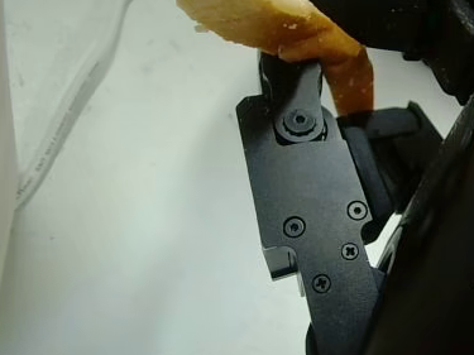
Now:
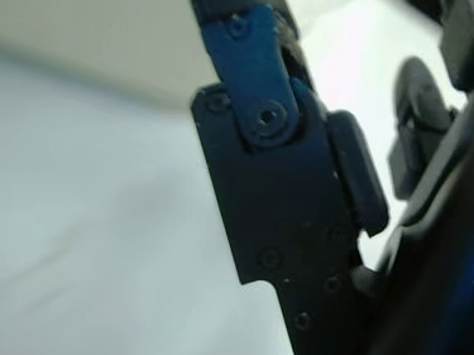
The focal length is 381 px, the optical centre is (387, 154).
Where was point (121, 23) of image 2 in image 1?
out of view
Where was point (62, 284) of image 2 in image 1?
out of view
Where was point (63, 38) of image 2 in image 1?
out of view
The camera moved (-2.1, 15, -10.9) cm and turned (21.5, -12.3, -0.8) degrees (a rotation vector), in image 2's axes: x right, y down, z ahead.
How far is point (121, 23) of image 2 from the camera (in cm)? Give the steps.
In image 1: out of view, so can't triangulate
Depth by eye ≈ 17.1 cm
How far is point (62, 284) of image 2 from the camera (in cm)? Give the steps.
In image 1: out of view, so can't triangulate
Depth by eye ≈ 14.3 cm
